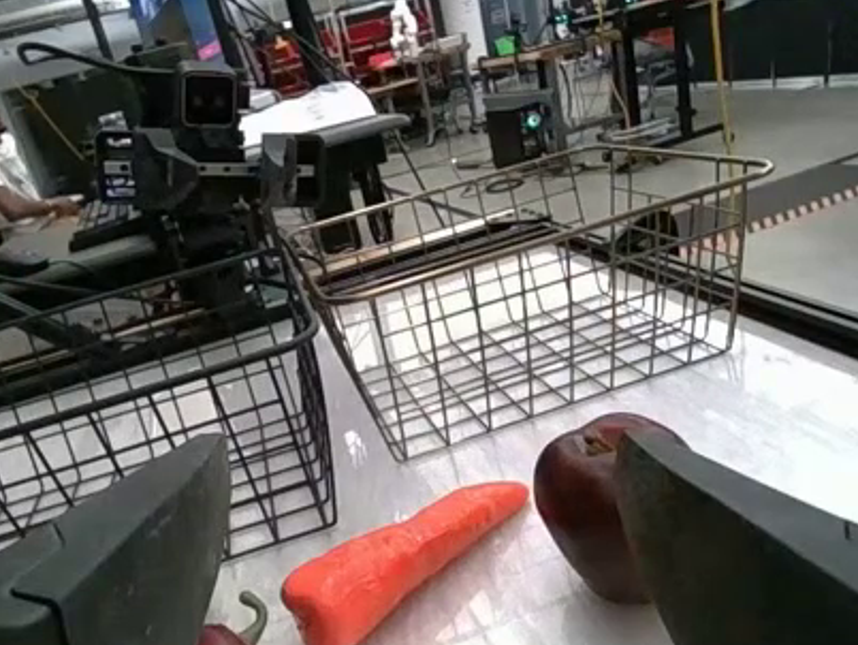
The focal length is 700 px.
The fruit at (575, 468), compared to the orange carrot at (346, 588), appears on the right side in the image.
the on-screen vertical direction for getting the orange carrot at (346, 588) to the fruit at (575, 468) is up
